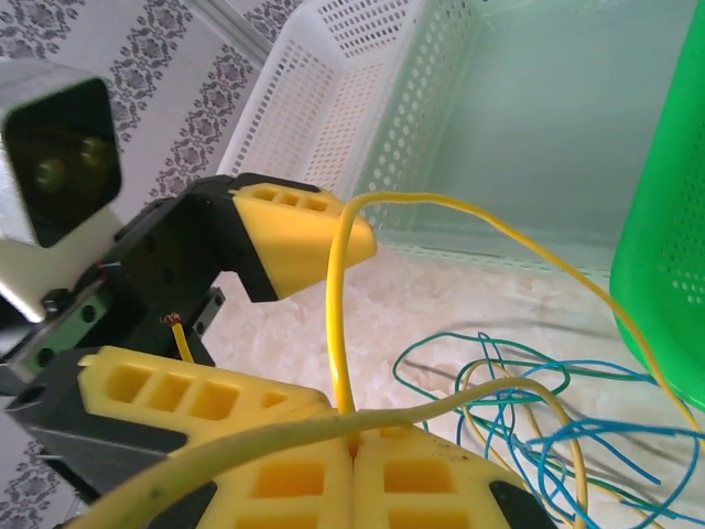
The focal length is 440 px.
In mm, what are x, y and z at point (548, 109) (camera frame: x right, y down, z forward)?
(183, -150, 404)

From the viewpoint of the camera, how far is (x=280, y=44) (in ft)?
1.999

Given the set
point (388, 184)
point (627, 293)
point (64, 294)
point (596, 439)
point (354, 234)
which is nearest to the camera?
point (64, 294)

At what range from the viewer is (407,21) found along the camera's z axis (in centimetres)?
42.9

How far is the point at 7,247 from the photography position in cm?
13.6

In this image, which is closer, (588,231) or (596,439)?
(596,439)

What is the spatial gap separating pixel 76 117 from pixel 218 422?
98 mm

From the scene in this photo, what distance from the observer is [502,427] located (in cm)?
32.6

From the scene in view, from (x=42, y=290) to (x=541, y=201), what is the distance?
0.360 metres

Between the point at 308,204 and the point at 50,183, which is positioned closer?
the point at 50,183

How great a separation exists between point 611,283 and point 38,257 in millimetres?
258

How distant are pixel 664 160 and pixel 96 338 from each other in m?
0.288

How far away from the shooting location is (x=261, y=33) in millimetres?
792

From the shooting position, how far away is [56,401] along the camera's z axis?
0.343ft

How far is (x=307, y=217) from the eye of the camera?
18.3 centimetres

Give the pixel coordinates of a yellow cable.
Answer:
[336,287]

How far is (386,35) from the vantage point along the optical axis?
0.582m

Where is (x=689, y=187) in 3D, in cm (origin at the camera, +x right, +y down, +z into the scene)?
(19.1, -4.6, 24.4)
